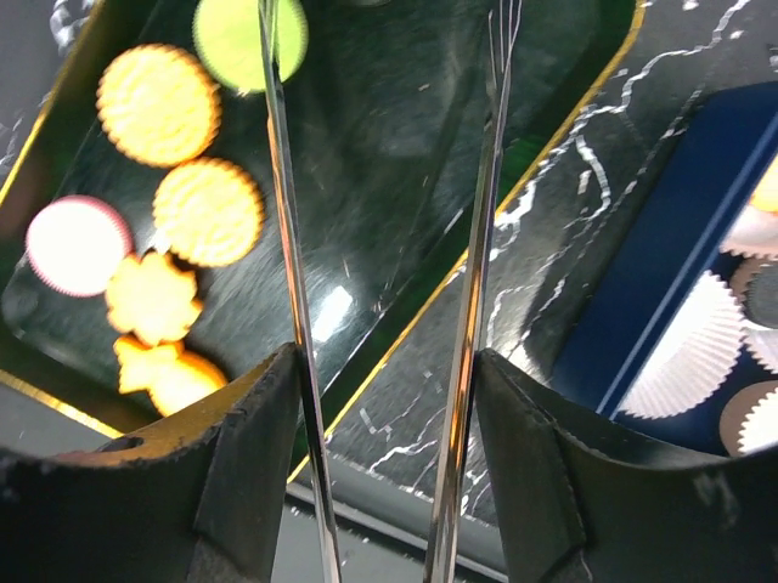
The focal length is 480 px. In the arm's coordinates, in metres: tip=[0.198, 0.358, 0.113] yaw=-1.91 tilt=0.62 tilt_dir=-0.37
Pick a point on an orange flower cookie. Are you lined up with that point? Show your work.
Orange flower cookie: pixel (152, 303)
Going straight down, the gripper lands at: (385, 288)
Offset right in the picture ≈ -0.110 m
Offset up in the picture ≈ -0.001 m
Picture right, in the arm's axes = (cos(yaw), sin(yaw)) = (cos(-1.91), sin(-1.91)) = (-0.333, -0.943)
Picture up, in the arm's axes = (-sin(yaw), cos(yaw)) = (0.943, -0.333)
Move = offset right * picture right + offset up * picture up = -0.110 * (-0.333, -0.943) + (-0.001) * (0.943, -0.333) = (0.036, 0.104) m
New position = tip + move = (0.198, 0.358) + (0.036, 0.104) = (0.234, 0.462) m
Length of the move = sqrt(0.036^2 + 0.104^2) = 0.110 m
Lined up (within 0.02 m)? 0.110 >= 0.02, so no
